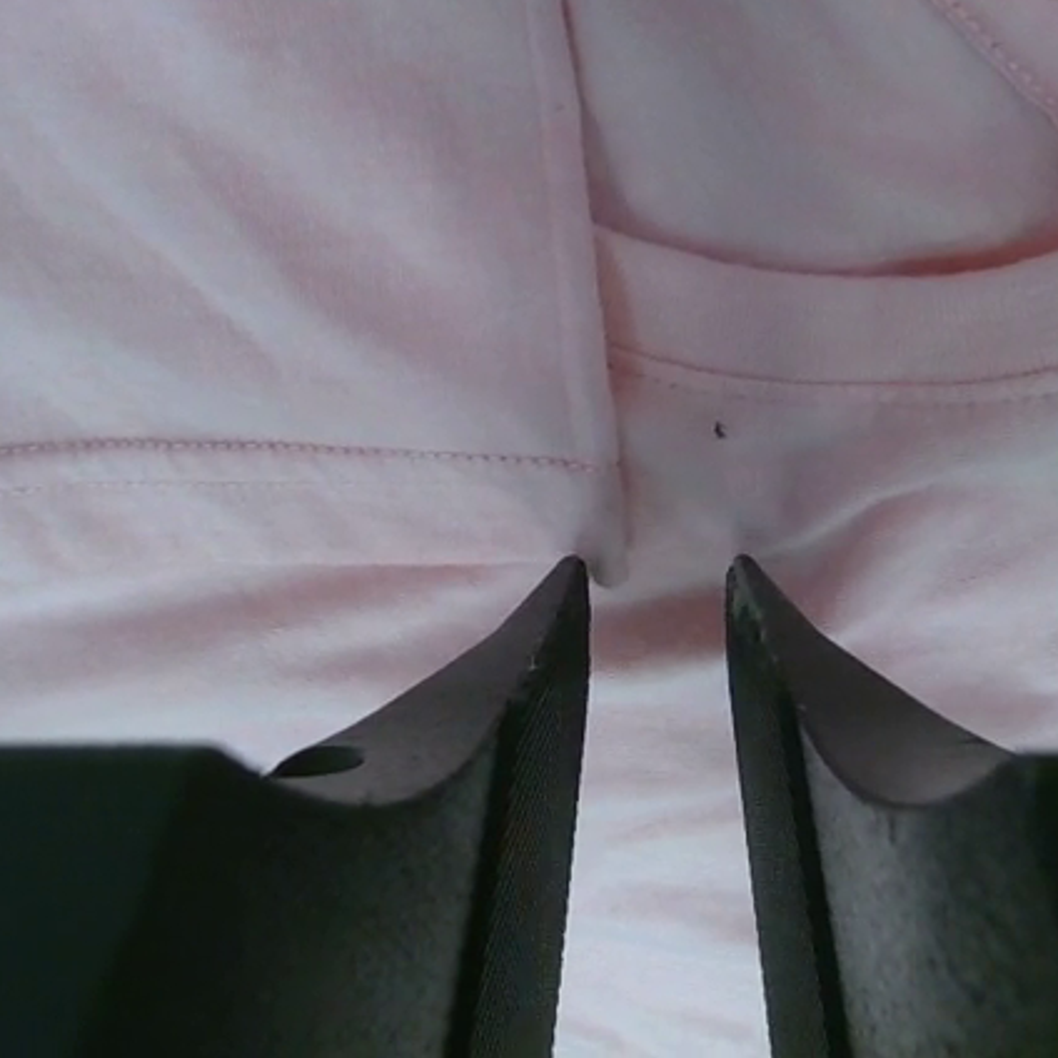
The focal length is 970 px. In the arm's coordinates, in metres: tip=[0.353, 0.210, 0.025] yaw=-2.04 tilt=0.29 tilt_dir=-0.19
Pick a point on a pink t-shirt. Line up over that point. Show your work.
Pink t-shirt: pixel (380, 238)
Where the gripper would land: (659, 582)
Offset right in the picture: about -0.035 m
Offset up in the picture: about 0.055 m
Picture right, in the arm's axes = (cos(yaw), sin(yaw)) = (cos(-2.04), sin(-2.04)) = (-0.452, -0.892)
Picture up, in the arm's axes = (-sin(yaw), cos(yaw)) = (0.892, -0.452)
Move = offset right * picture right + offset up * picture up = -0.035 * (-0.452, -0.892) + 0.055 * (0.892, -0.452) = (0.065, 0.006) m
Goal = tip + move = (0.353, 0.210) + (0.065, 0.006) = (0.418, 0.216) m
Length of the move = sqrt(0.065^2 + 0.006^2) = 0.065 m
Already lined up (within 0.02 m)? 0.065 >= 0.02, so no
